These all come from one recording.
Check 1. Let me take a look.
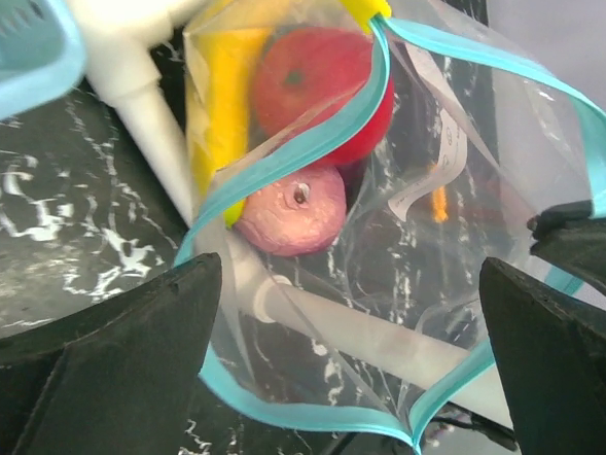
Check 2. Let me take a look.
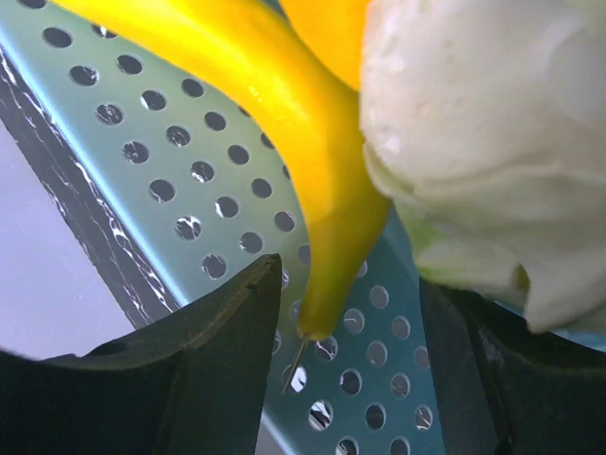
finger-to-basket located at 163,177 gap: 65 mm.
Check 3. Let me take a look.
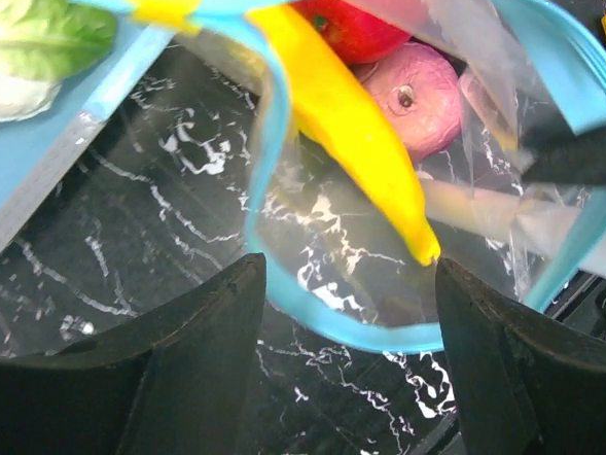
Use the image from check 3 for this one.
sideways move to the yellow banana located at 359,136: Right: 5 mm.
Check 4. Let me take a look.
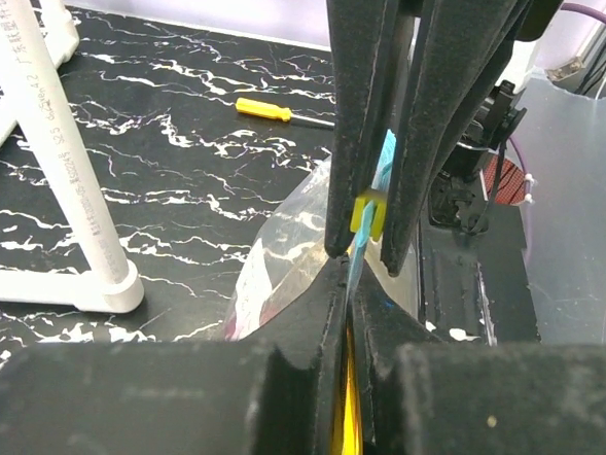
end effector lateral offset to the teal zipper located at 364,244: Right: 5 mm.
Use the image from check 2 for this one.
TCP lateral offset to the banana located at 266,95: Left: 22 mm.
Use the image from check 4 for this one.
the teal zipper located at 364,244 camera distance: 107 mm.
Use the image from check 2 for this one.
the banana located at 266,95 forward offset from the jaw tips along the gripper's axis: 23 mm.
